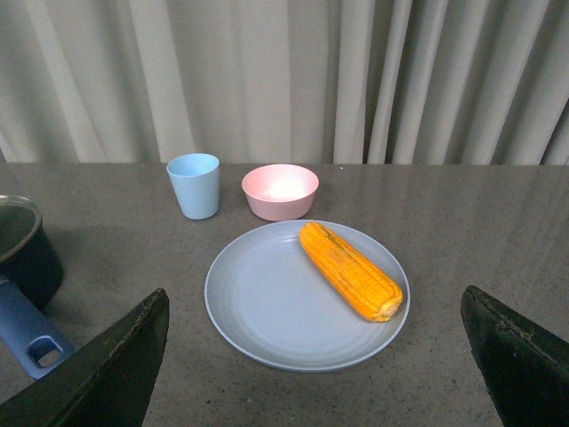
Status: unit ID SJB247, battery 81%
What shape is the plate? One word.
Round
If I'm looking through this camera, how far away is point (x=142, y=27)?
Around 22.2 inches.
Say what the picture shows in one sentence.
A corn cob lies on a plate on a dark tabletop, with a blue cup, a pink bowl and a dark pot nearby.
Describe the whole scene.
A dark grey table stands in front of a pale curtain, with a light grey plate holding a yellow-orange corn cob. Behind the plate are a blue cup and a pink bowl, and a dark pot with a blue handle is partly in view on the left. Two dark gripper fingers reach in from the lower sides.
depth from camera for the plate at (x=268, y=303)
Looks like 15.7 inches.
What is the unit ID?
The unit ID is SJB247.
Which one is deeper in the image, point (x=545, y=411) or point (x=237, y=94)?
Point (x=237, y=94).
